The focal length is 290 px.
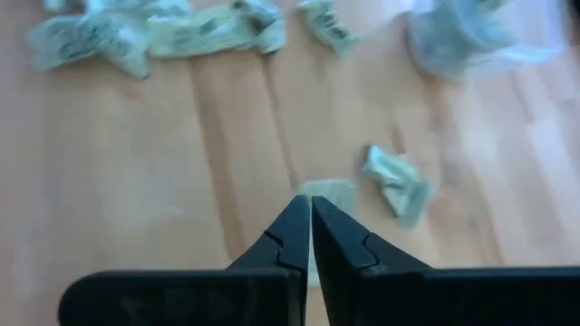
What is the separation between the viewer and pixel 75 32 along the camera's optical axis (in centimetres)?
13.8

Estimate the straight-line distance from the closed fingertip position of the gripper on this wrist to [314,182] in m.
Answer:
0.066

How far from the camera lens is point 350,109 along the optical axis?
195 mm

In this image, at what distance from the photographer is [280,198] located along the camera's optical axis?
0.167 meters

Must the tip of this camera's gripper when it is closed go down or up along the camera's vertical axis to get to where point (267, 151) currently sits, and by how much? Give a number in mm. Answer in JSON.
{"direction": "up", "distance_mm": 25}

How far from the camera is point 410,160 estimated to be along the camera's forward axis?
0.202 metres

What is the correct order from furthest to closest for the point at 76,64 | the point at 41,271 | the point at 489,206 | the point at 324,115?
the point at 489,206 > the point at 324,115 > the point at 76,64 > the point at 41,271

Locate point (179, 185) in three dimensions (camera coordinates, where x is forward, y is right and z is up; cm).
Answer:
(15.1, -5.5, -1.1)

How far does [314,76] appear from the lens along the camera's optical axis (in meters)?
0.191

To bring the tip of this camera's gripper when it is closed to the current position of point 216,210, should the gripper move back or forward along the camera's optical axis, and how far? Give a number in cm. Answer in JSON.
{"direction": "forward", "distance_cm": 4.5}

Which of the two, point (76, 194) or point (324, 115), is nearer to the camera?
point (76, 194)

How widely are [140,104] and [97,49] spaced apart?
0.101 feet

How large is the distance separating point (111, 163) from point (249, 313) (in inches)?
5.30

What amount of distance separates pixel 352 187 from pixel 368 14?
0.133 metres

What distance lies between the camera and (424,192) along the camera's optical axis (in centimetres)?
19.0

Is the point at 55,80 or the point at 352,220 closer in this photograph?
the point at 352,220

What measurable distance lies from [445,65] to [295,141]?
134 millimetres

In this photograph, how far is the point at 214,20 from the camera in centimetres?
17.0

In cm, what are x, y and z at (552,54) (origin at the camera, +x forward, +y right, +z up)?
(28.4, 25.6, 10.5)

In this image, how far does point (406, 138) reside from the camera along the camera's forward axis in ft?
0.672

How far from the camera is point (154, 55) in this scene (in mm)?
161

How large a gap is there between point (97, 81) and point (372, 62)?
0.561 feet

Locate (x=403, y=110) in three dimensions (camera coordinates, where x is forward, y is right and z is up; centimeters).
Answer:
(21.0, 8.2, 3.8)

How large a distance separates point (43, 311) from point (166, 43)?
0.135 m

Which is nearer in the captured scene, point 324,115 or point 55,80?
point 55,80

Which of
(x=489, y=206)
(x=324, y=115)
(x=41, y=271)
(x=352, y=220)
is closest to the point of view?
(x=352, y=220)

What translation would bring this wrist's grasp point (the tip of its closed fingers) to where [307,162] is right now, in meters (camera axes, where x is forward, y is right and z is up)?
(0.068, 0.001, 0.019)
